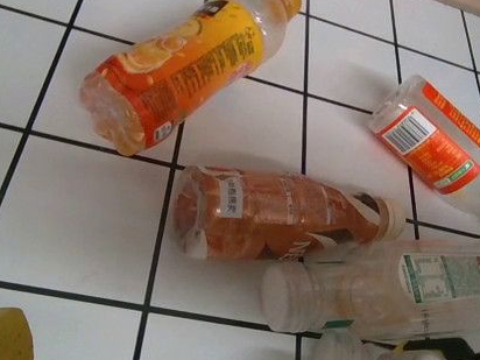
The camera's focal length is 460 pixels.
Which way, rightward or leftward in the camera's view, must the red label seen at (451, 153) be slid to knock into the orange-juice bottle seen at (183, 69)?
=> leftward
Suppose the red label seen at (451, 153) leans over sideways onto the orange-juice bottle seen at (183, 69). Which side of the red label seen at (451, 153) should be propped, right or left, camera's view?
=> left
